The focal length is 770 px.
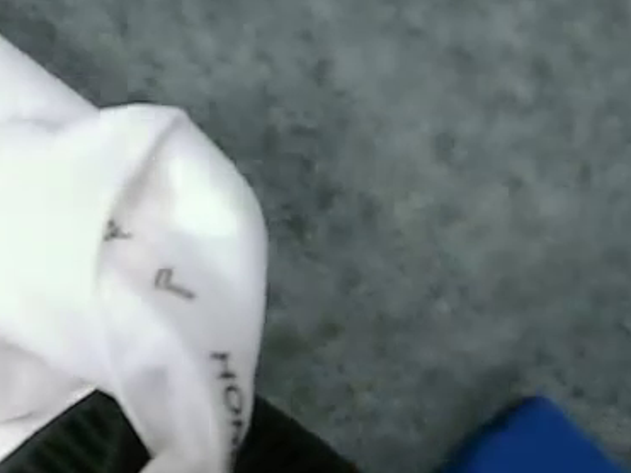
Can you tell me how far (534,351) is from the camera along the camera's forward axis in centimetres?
15.4

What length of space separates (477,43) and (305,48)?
0.095 ft

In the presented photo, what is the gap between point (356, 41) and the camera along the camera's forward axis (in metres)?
0.132

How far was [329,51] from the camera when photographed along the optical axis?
13.1 cm

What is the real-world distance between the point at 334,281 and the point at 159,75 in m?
0.048

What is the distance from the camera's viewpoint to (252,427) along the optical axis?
0.385 ft

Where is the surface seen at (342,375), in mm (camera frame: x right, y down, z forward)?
(5, 27, 148)

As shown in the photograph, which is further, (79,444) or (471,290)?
(471,290)

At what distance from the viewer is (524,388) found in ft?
0.511

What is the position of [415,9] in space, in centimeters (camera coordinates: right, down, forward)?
(1.6, -3.7, 13.2)

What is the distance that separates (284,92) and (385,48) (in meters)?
0.018

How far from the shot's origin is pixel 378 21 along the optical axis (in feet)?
0.432

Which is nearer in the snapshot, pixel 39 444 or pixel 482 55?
pixel 39 444

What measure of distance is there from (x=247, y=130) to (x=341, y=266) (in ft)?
0.099

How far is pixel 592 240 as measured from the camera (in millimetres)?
150

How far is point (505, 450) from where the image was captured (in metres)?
0.149

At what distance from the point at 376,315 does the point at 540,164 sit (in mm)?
39

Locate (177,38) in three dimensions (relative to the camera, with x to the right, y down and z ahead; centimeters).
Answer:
(-2.2, -3.2, 12.6)

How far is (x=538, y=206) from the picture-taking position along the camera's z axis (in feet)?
0.478

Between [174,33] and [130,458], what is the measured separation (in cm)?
6.8
